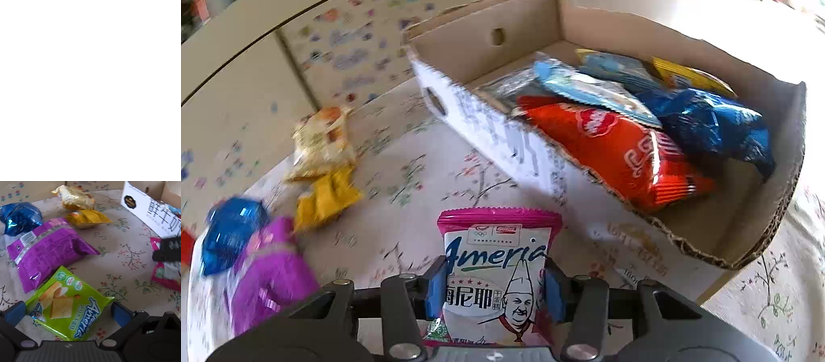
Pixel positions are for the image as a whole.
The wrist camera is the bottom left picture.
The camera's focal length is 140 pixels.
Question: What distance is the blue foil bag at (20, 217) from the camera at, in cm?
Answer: Looking through the camera, the blue foil bag at (20, 217) is about 17.7 centimetres away.

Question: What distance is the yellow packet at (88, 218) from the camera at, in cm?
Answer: Looking through the camera, the yellow packet at (88, 218) is about 22.6 centimetres away.

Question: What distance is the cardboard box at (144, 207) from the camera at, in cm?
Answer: Looking through the camera, the cardboard box at (144, 207) is about 25.7 centimetres away.

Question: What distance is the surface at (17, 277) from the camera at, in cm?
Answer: Looking through the camera, the surface at (17, 277) is about 16.5 centimetres away.

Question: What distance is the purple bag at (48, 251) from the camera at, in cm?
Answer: Looking through the camera, the purple bag at (48, 251) is about 16.1 centimetres away.

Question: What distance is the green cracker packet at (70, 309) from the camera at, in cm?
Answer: Looking through the camera, the green cracker packet at (70, 309) is about 13.7 centimetres away.

